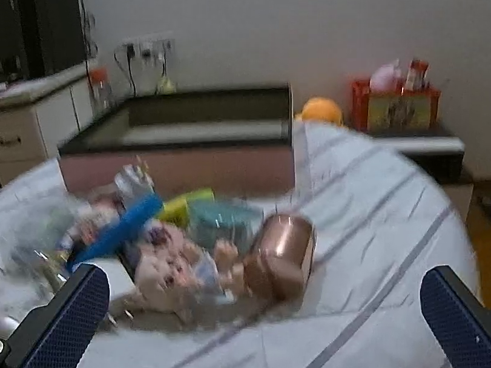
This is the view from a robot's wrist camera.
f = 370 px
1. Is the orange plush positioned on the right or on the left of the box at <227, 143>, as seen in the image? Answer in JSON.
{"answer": "right"}
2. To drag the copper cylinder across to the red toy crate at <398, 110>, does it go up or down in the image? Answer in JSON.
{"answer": "up"}
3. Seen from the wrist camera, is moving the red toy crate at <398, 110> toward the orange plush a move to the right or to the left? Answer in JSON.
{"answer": "left"}
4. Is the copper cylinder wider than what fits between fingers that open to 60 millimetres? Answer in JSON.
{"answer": false}
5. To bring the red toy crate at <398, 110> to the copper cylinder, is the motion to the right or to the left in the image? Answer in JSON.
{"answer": "left"}
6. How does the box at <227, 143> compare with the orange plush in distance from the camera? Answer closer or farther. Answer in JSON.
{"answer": "closer"}
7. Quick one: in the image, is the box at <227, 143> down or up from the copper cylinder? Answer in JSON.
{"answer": "up"}
